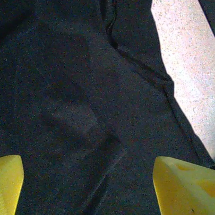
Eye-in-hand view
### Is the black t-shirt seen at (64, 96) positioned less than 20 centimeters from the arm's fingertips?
Yes

